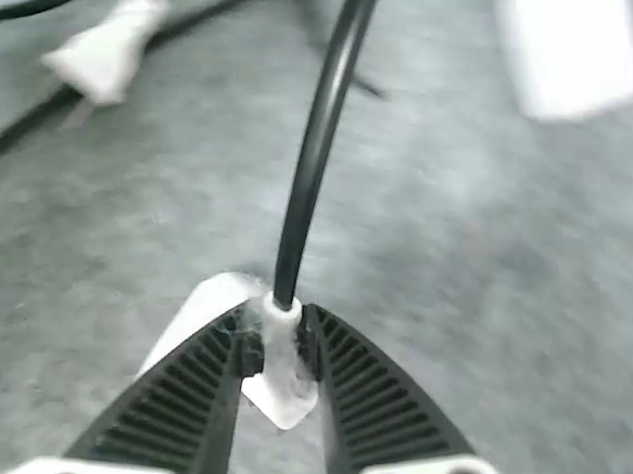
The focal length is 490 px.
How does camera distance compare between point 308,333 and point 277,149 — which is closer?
point 308,333

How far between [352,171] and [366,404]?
10.9 cm

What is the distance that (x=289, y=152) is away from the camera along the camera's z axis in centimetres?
18.7

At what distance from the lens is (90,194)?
18.4 centimetres

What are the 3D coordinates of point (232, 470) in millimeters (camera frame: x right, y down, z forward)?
(-31, 86, 182)

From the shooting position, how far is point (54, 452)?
0.572ft

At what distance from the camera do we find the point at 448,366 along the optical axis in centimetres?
18.7

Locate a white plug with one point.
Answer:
(275, 374)

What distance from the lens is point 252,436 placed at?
183mm

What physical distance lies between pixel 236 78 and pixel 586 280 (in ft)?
0.504

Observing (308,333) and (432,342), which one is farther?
(432,342)

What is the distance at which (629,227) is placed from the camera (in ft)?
0.632

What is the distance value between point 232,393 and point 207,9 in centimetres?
14.7

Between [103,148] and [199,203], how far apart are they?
0.042m

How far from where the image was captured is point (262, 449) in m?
0.183

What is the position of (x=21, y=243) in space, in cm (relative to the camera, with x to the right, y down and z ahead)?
(-10.9, 0.2, 17.9)

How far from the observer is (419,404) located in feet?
0.308
